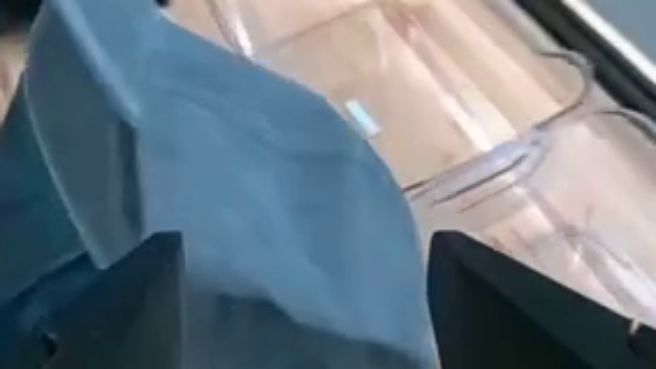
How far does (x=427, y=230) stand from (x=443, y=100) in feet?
0.38

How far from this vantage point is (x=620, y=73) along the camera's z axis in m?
0.56

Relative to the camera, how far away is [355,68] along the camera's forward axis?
2.000ft

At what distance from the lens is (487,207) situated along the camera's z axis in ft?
1.73

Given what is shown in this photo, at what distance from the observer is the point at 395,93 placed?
0.59 m

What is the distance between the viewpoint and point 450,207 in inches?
20.86

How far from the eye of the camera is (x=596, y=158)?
21.19 inches

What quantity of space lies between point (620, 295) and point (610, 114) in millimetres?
141

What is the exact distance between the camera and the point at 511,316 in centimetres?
8.3

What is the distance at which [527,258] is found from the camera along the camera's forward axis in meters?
0.50

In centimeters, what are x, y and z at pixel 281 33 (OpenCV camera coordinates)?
(-4.1, -13.0, 64.1)

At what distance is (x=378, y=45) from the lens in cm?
61.9

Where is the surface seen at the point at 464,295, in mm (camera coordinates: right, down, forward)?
(16, 13, 95)

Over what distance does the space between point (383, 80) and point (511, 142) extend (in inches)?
4.38

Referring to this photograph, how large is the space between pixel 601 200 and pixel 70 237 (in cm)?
34.4

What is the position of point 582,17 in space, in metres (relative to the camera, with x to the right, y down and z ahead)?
(0.193, -0.129, 0.589)
